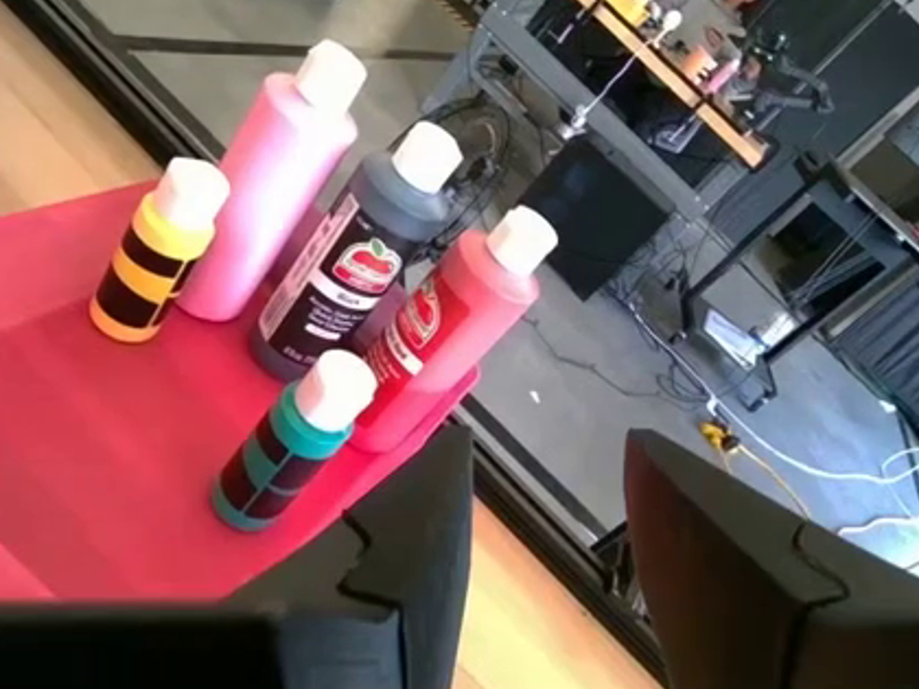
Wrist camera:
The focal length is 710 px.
Q1. If the gripper travels 20 cm the way it's pointing, do its fingertips stop short of the point level with the tall pink bottle at pixel 296,136?
A) No
B) Yes
A1. B

Q2. Should the yellow paint bottle at pixel 169,235 go left or right, in this view, to end up in line with the gripper?
A) right
B) left
A2. A

Q3. Is moving the gripper left a move away from the tall pink bottle at pixel 296,136?
A) Yes
B) No
A3. B

